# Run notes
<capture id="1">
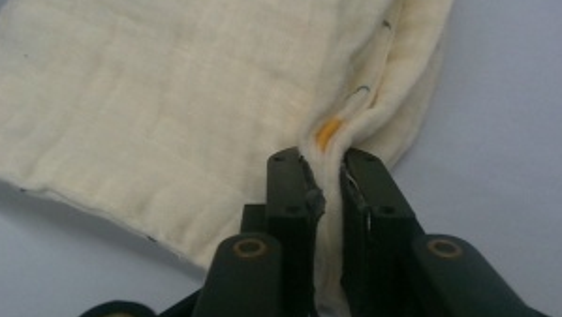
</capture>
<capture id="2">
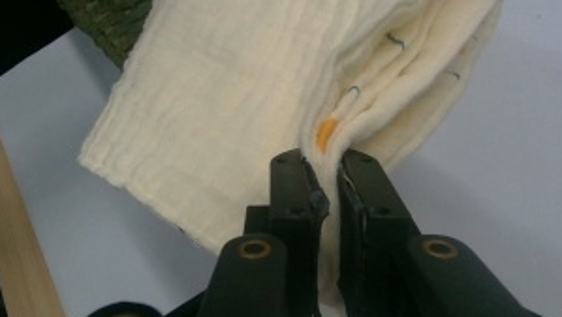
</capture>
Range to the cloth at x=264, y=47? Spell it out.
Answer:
Thirteen centimetres.
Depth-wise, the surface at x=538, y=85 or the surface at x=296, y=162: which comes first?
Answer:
The surface at x=296, y=162.
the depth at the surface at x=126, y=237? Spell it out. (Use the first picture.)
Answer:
Thirteen centimetres.
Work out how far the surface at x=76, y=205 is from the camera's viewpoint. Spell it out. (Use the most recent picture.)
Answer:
Thirty-one centimetres.
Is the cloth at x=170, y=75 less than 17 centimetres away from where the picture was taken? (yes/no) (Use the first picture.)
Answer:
Yes.
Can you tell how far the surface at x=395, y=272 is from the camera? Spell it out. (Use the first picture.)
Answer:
Seven centimetres.
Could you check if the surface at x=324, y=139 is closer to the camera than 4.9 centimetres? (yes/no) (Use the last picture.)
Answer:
No.
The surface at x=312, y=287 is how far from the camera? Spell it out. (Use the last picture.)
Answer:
Eight centimetres.
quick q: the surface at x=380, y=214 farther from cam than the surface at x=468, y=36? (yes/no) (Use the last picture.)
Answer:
No.
